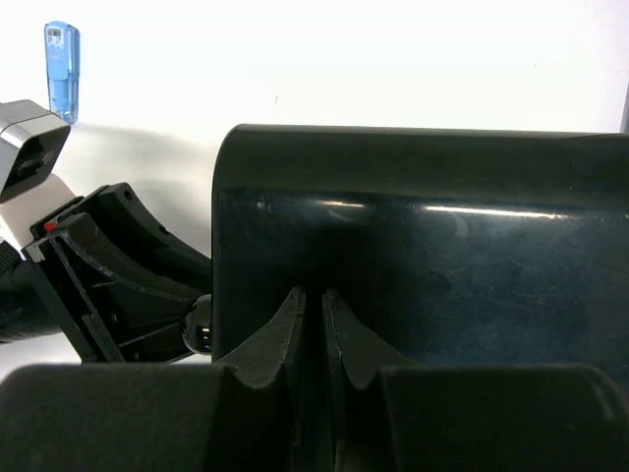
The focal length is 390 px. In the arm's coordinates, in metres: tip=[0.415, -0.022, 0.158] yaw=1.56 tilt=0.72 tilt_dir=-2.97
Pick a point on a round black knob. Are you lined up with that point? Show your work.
Round black knob: pixel (198, 322)
Going straight down, the gripper lands at: (314, 297)
Offset right in the picture: about -0.061 m
Offset up in the picture: about -0.024 m
Picture right, in the arm's axes = (cos(yaw), sin(yaw)) = (cos(1.56), sin(1.56)) = (0.011, 1.000)
Picture up, in the arm's axes = (-sin(yaw), cos(yaw)) = (-1.000, 0.011)
Move = offset right * picture right + offset up * picture up = -0.061 * (0.011, 1.000) + (-0.024) * (-1.000, 0.011) = (0.023, -0.061) m
Target = tip + move = (0.415, -0.022) + (0.023, -0.061) = (0.438, -0.083) m
Distance to move = sqrt(0.023^2 + (-0.061)^2) = 0.065 m
Lined up (within 0.02 m)? 0.065 >= 0.02, so no
